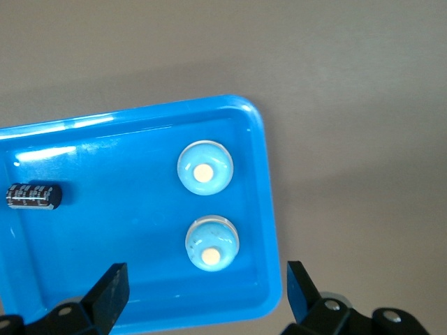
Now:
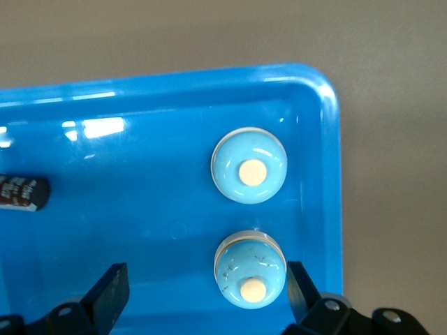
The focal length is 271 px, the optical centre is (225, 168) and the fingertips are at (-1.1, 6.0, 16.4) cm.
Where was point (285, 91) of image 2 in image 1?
[225, 113]
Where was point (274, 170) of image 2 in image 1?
[220, 170]
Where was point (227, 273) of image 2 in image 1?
[193, 245]
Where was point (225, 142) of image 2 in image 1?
[185, 152]
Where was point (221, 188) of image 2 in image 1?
[185, 185]
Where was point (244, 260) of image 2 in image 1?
[204, 235]
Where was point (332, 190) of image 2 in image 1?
[263, 181]
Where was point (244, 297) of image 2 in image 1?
[205, 261]
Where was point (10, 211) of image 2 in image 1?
[33, 211]
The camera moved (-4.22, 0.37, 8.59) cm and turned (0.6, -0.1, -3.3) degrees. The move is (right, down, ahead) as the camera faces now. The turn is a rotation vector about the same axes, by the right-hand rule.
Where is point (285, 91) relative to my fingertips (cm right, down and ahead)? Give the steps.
In image 1: (225, 113)
Lens distortion: small
With the camera's turn undone = (225, 113) rotated by (-0.6, 0.1, 3.3) degrees = (229, 116)
Disparity in x = 229 - 285 = -56 px
Pixels from centre = 229 - 225 = 4 px
Depth = (focal length · move right - pixels from centre · move ahead) / disparity = (271 · (-4.22) - 4 · 8.59) / (-56) = (-1143.62 - 34.36) / (-56) = -1177.98 / (-56) = 21.0 cm
Right of the camera = (x - centre x) · depth / focal length = (285 - 225) · 21.0 / 271 = 4.6 cm
Down from the camera = (y - centre y) · depth / focal length = (91 - 168) · 21.0 / 271 = -6.0 cm
From the fingertips = (right, down, depth) - fingertips = (4.6, -6.0, 21.0) - (-1.1, 6.0, 16.4) = (5.7, -12.0, 4.6) cm
Would the fingertips close on that exact spot? no
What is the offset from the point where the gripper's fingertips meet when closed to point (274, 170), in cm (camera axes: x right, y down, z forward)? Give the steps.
In image 1: (220, 170)
Lens distortion: small
With the camera's turn undone = (220, 170) rotated by (-0.6, 0.1, 3.3) degrees = (220, 173)
Disparity in x = 220 - 274 = -54 px
Pixels from centre = 220 - 225 = -5 px
Depth = (focal length · move right - pixels from centre · move ahead) / disparity = (271 · (-4.22) - (-5) · 8.59) / (-54) = (-1143.62 - (-42.95)) / (-54) = -1100.67 / (-54) = 20.4 cm
Right of the camera = (x - centre x) · depth / focal length = (274 - 225) · 20.4 / 271 = 3.7 cm
Down from the camera = (y - centre y) · depth / focal length = (170 - 168) · 20.4 / 271 = 0.2 cm
From the fingertips = (right, down, depth) - fingertips = (3.7, 0.2, 20.4) - (-1.1, 6.0, 16.4) = (4.8, -5.8, 4.0) cm
Would the fingertips close on that exact spot? no
